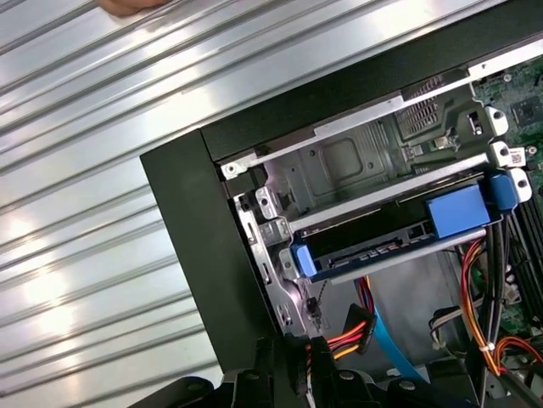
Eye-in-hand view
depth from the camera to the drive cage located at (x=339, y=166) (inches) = 13
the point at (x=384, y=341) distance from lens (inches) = 8
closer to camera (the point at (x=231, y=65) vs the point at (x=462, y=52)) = point at (x=462, y=52)
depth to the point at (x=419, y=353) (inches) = 13
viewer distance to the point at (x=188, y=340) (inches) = 14
